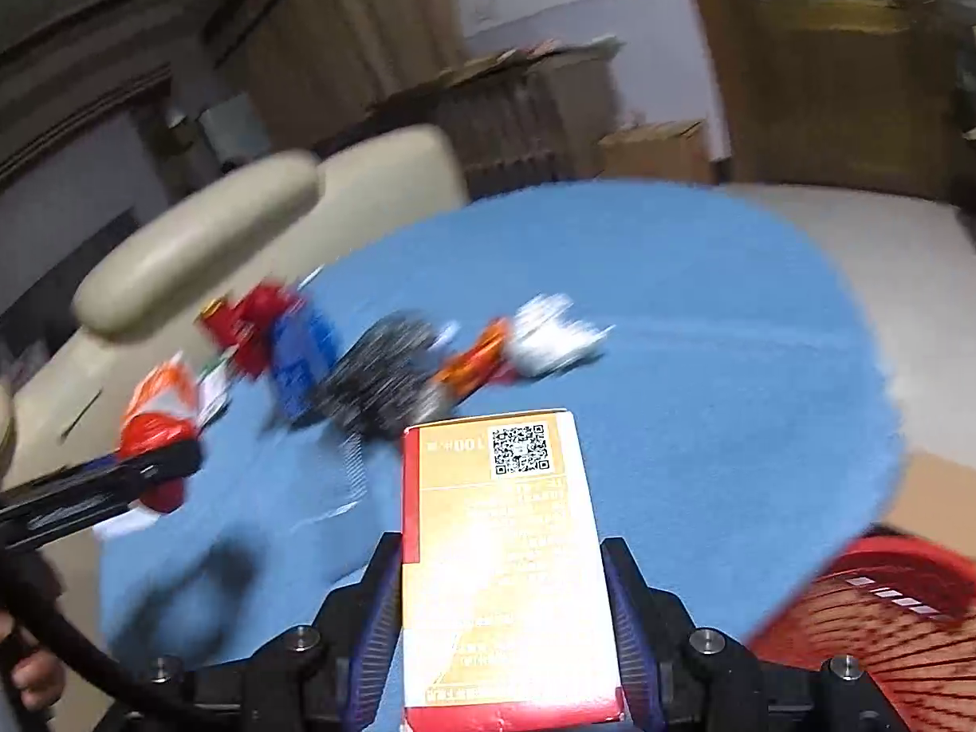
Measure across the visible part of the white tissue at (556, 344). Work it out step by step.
True size ≈ 6.0 cm
Opposite edges: (515, 316), (581, 361)
Size in the image = sqrt((581 - 515)^2 + (361 - 316)^2) = 80 px
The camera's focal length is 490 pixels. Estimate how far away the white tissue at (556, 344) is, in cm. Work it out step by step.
Depth = focal length * true size / size in the image = 490 * 6.0 / 80 = 36.8 cm
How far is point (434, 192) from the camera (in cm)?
105.4
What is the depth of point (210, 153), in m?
3.561
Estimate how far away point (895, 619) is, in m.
0.229
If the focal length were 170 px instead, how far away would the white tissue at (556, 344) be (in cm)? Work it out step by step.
Depth = focal length * true size / size in the image = 170 * 6.0 / 80 = 12.8 cm
